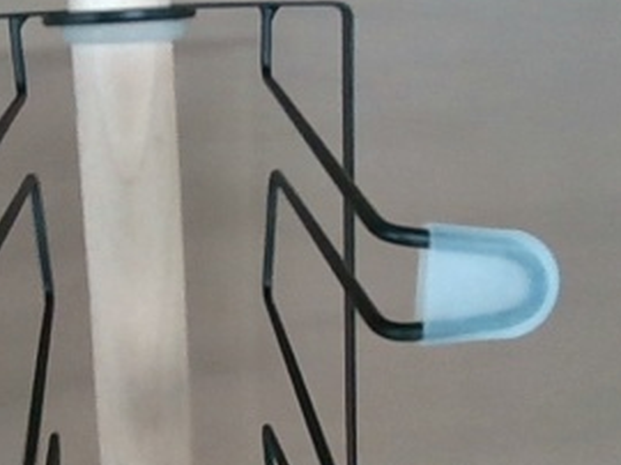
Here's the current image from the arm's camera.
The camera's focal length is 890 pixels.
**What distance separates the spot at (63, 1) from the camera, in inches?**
It's roughly 15.1 in from the lens.

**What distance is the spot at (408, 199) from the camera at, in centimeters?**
About 43.0 cm.

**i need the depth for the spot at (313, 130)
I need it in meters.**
I'd estimate 0.415 m.

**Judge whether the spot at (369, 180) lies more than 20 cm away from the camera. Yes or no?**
yes

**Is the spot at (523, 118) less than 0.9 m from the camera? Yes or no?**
yes

